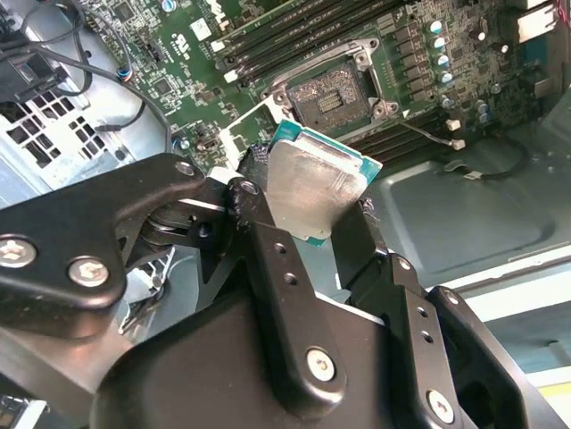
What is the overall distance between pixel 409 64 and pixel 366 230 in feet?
0.663

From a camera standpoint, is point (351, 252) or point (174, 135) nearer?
point (351, 252)

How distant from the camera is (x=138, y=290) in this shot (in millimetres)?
322

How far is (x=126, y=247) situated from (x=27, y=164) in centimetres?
22.3

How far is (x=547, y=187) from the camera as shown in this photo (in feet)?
0.815

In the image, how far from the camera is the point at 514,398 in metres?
0.083

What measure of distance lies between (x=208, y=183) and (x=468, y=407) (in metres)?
0.097

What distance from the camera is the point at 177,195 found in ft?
0.314

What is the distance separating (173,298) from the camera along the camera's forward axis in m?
0.352

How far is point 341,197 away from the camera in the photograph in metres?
0.148

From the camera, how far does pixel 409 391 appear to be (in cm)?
6.8

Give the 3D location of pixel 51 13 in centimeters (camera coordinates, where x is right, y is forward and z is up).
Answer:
(-17.9, 27.0, 15.3)

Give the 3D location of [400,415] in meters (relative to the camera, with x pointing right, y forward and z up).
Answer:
(0.022, 0.067, -0.038)

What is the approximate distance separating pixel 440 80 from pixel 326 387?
289 millimetres

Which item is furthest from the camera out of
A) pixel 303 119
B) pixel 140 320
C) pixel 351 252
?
pixel 140 320

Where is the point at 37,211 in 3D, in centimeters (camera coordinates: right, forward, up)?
(-4.6, 6.6, 0.0)

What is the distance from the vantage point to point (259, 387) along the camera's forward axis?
6.0 centimetres

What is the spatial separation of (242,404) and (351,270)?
8.2 centimetres

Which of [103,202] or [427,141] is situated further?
[427,141]

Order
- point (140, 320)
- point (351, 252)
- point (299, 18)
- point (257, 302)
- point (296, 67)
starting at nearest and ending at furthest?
1. point (257, 302)
2. point (351, 252)
3. point (299, 18)
4. point (296, 67)
5. point (140, 320)

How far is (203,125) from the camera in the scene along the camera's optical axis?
31.4 centimetres

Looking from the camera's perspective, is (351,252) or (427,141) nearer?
(351,252)

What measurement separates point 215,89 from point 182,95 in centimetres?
2.9
